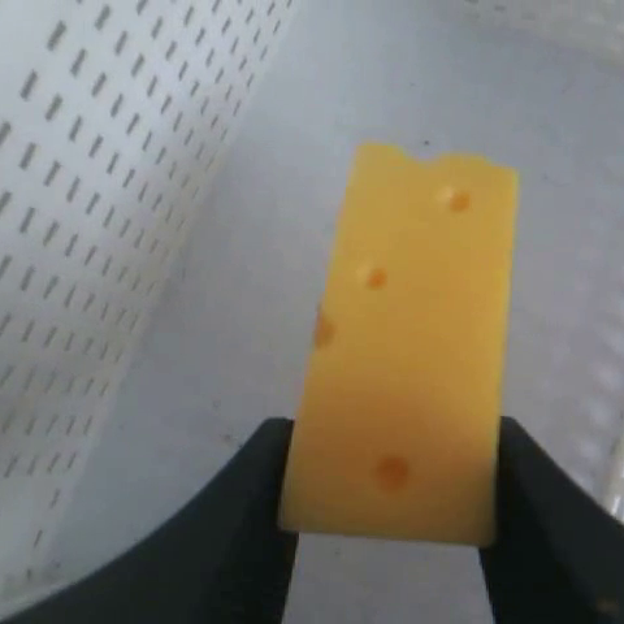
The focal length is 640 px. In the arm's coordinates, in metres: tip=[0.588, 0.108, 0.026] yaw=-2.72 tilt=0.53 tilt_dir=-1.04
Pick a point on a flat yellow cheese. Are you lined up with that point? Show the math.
Flat yellow cheese: at (412, 300)
Spot straight below the gripper: (393, 467)
Offset right in the picture: about 0.004 m
Offset up in the picture: about 0.029 m
Picture right, in the arm's axes = (cos(yaw), sin(yaw)) = (cos(-2.72), sin(-2.72)) = (-0.912, -0.409)
Picture up, in the arm's axes = (-sin(yaw), cos(yaw)) = (0.409, -0.912)
Move = offset right * picture right + offset up * picture up = 0.004 * (-0.912, -0.409) + 0.029 * (0.409, -0.912) = (0.008, -0.028) m
New position = tip + move = (0.588, 0.108) + (0.008, -0.028) = (0.596, 0.080) m
Length of the move = sqrt(0.008^2 + (-0.028)^2) = 0.029 m
Lined up (within 0.02 m)? 0.029 >= 0.02, so no
